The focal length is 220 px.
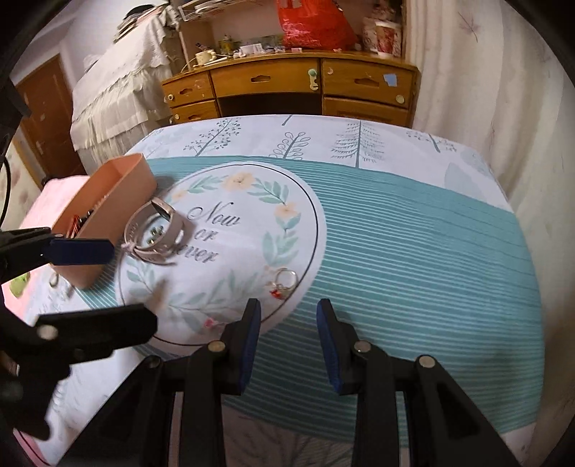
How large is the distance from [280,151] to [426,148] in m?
0.20

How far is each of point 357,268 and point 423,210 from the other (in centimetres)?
9.3

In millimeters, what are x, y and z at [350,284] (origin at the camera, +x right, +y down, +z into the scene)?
(41, 24, 139)

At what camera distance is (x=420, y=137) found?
0.818ft

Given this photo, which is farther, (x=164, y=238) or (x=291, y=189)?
(x=291, y=189)

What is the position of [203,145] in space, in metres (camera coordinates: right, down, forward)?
(-0.124, -0.148, 0.279)

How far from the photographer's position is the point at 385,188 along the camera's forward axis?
0.19 m

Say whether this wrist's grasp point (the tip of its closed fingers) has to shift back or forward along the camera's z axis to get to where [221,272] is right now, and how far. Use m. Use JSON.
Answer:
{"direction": "forward", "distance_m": 0.025}

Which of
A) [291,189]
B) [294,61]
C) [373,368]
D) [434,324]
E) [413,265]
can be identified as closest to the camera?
[373,368]

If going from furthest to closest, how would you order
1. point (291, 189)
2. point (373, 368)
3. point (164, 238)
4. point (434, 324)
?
1. point (291, 189)
2. point (164, 238)
3. point (434, 324)
4. point (373, 368)

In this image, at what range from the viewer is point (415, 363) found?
66 mm

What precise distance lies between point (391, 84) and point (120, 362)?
929mm

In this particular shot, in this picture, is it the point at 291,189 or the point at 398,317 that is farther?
the point at 291,189

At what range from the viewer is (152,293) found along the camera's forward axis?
14.9cm

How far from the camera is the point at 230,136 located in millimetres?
285

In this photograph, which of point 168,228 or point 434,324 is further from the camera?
point 168,228

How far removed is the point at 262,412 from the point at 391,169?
241 millimetres

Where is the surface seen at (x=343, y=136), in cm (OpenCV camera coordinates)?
(7.1, -14.3, 25.2)

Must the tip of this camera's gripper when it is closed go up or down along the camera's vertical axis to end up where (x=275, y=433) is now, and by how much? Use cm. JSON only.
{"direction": "down", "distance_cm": 6.7}

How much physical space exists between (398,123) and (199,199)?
0.80 m

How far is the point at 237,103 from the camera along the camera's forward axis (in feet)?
2.70

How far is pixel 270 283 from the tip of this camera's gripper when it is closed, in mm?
24

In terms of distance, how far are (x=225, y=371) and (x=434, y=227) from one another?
0.601 feet

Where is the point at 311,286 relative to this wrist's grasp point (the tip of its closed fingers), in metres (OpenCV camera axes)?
(0.014, -0.011, 0.012)

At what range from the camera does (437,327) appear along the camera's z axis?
112 mm

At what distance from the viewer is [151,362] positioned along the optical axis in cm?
6.4

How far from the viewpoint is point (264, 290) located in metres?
0.14
